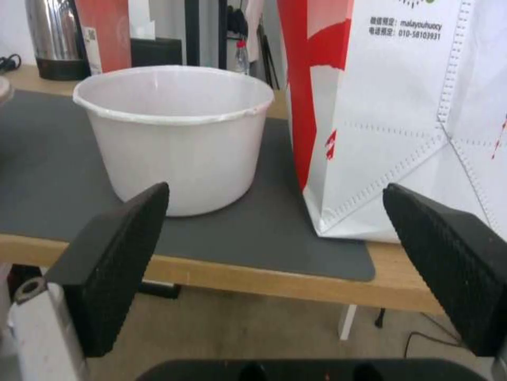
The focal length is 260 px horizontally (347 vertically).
The deep white bowl near (175, 132) is roughly one hundred ninety-eight millimetres across.
The depth of the takeout bag near (401, 117) is two hundred seventy-one millimetres.
The depth of the deep white bowl near (175, 132) is two hundred sixty-four millimetres.
